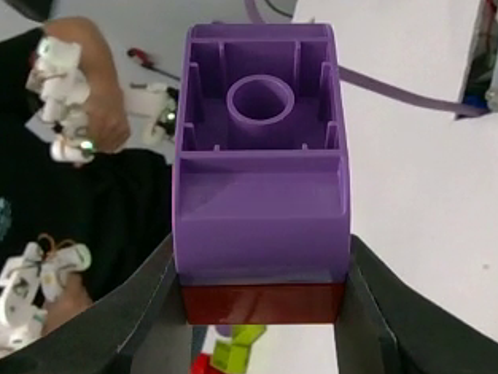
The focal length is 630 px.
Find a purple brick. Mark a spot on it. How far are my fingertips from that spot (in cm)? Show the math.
Where the fingertips would meet: pixel (263, 245), depth ≈ 14.9 cm
Purple brick: pixel (261, 158), depth ≈ 11.3 cm
Forward = object depth − fingertip depth = 11.3 − 14.9 = -3.6 cm
Right of the fingertips ≈ 0.0 cm
Down from the fingertips ≈ -2.1 cm
Distance = √(forward² + right² + down²) = √((-3.6)² + 0.0² + (-2.1)²) = 4.2 cm
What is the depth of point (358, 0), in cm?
75.4
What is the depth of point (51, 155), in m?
1.103
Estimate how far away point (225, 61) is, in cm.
13.2
